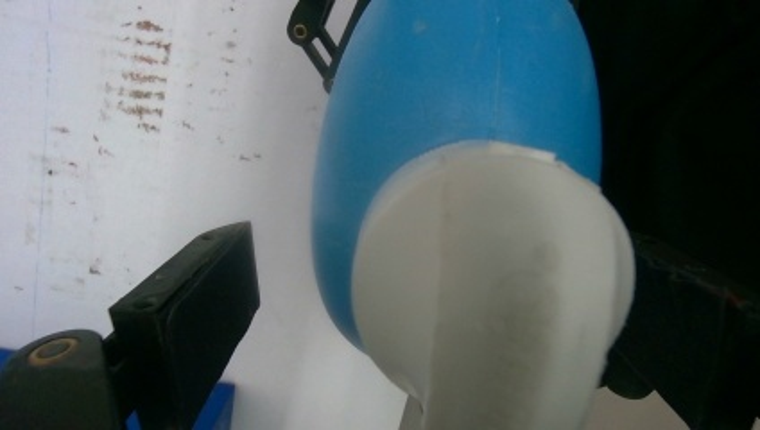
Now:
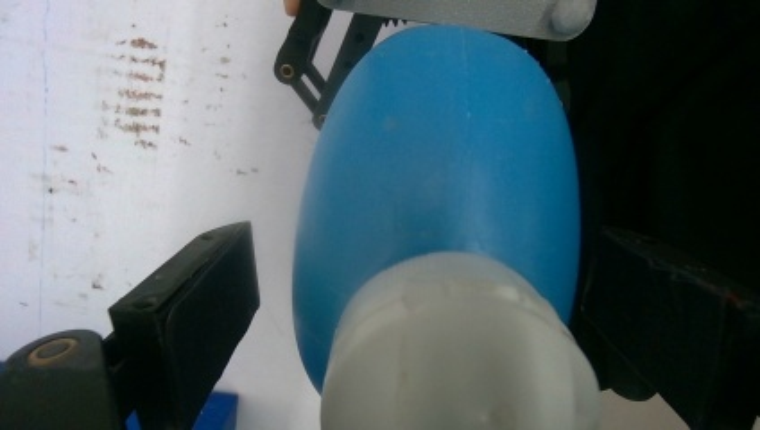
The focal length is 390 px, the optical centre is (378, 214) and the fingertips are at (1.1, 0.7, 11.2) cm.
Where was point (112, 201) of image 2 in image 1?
[112, 185]
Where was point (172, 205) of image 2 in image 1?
[174, 190]
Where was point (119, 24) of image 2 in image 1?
[125, 6]
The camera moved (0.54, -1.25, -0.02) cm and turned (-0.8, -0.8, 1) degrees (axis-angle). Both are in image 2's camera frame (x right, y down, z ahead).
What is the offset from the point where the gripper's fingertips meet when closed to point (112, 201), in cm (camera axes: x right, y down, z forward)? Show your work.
Same point in image 1: (112, 185)
Lens distortion: small
Without the rotation = (112, 185) rotated by (0.8, 0.8, -1) degrees = (119, 184)
Shift in y = 184 - 201 = -17 px
Pixels from centre = 184 - 214 = -30 px
Depth = (focal length * move down - pixels from centre * move ahead) / shift = (390 * (-1.25) - (-30) * (-0.02)) / (-17) = (-487.5 - 0.6) / (-17) = -488.1 / (-17) = 28.7 cm
Right of the camera ~ -19.8 cm
Down from the camera ~ -1.0 cm
Offset = (right, down, depth) - fingertips = (-19.8, -1.0, 28.7) - (1.1, 0.7, 11.2) = (-20.9, -1.7, 17.5) cm
Is that point where the fingertips would close? no
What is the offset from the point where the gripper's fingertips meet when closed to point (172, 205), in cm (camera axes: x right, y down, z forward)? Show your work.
Same point in image 1: (174, 190)
Lens distortion: small
Without the rotation = (174, 190) rotated by (0.8, 0.8, -1) degrees = (180, 188)
Shift in y = 188 - 205 = -17 px
Pixels from centre = 188 - 214 = -26 px
Depth = (focal length * move down - pixels from centre * move ahead) / shift = (390 * (-1.25) - (-26) * (-0.02)) / (-17) = (-487.5 - 0.52) / (-17) = -488.02 / (-17) = 28.7 cm
Right of the camera = (x - centre x) * depth / focal length = (172 - 378) * 28.7 / 390 = -15.2 cm
Down from the camera = (y - centre y) * depth / focal length = (205 - 214) * 28.7 / 390 = -0.7 cm
Offset = (right, down, depth) - fingertips = (-15.2, -0.7, 28.7) - (1.1, 0.7, 11.2) = (-16.3, -1.4, 17.5) cm
Is that point where the fingertips would close? no
